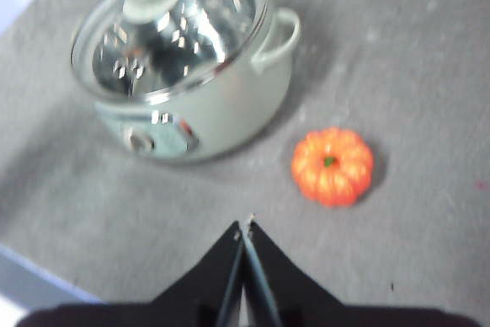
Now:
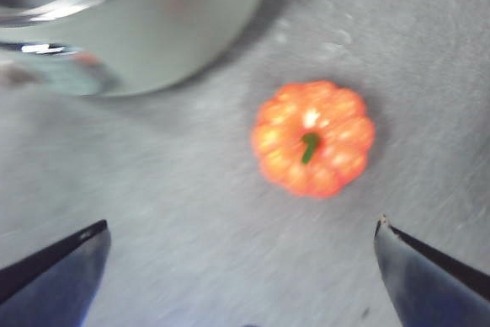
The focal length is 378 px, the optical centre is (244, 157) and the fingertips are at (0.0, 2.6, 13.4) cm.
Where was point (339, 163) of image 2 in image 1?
[352, 175]
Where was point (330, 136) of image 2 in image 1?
[342, 157]
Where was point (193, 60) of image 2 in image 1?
[246, 128]
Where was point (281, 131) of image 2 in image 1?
[309, 158]
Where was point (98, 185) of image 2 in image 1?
[183, 224]
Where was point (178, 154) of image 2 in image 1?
[238, 195]
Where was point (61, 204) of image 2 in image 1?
[155, 241]
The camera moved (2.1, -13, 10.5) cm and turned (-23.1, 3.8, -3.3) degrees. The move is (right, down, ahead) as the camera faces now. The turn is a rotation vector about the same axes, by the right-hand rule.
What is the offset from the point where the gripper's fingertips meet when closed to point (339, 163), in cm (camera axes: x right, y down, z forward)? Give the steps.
Match in image 1: (352, 175)
Lens distortion: small
Corrected for the turn = (352, 175) rotated by (23.1, -3.8, 3.3) degrees = (334, 24)
Disparity in y = 24 - 163 = -139 px
Pixels from centre = 24 - 157 = -133 px
Depth = (focal length × move down - pixels from centre × move ahead) / disparity = (378 × (-13) - (-133) × 10.5) / (-139) = (-4914 - (-1396.5)) / (-139) = -3517.5 / (-139) = 25.3 cm
Right of the camera = (x - centre x) × depth / focal length = (339 - 244) × 25.3 / 378 = 6.4 cm
Down from the camera = (y - centre y) × depth / focal length = (163 - 157) × 25.3 / 378 = 0.4 cm
Offset = (right, down, depth) - fingertips = (6.4, 0.4, 25.3) - (0.0, 2.6, 13.4) = (6.4, -2.2, 11.9) cm
If I closed now, would that point be between the fingertips? no
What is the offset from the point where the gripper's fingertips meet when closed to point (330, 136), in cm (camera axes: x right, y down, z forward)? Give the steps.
Match in image 1: (342, 157)
Lens distortion: small
Corrected for the turn = (342, 157) rotated by (23.1, -3.8, 3.3) degrees = (327, 3)
Disparity in y = 3 - 136 = -133 px
Pixels from centre = 3 - 157 = -154 px
Depth = (focal length × move down - pixels from centre × move ahead) / disparity = (378 × (-13) - (-154) × 10.5) / (-133) = (-4914 - (-1617)) / (-133) = -3297 / (-133) = 24.8 cm
Right of the camera = (x - centre x) × depth / focal length = (330 - 244) × 24.8 / 378 = 5.6 cm
Down from the camera = (y - centre y) × depth / focal length = (136 - 157) × 24.8 / 378 = -1.4 cm
Offset = (right, down, depth) - fingertips = (5.6, -1.4, 24.8) - (0.0, 2.6, 13.4) = (5.6, -4.0, 11.4) cm
If I closed now, would that point be between the fingertips? no
